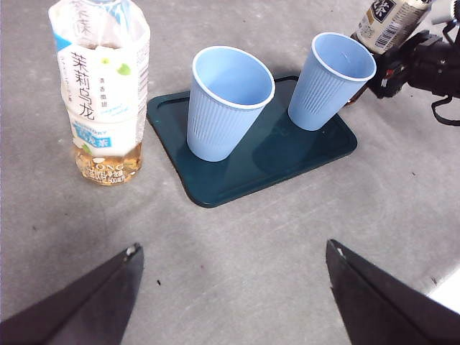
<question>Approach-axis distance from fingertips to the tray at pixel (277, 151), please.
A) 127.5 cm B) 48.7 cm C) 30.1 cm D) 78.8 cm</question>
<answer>C</answer>
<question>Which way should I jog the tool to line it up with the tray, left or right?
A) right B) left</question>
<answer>A</answer>
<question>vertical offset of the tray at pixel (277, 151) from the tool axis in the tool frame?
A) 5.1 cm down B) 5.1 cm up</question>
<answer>A</answer>
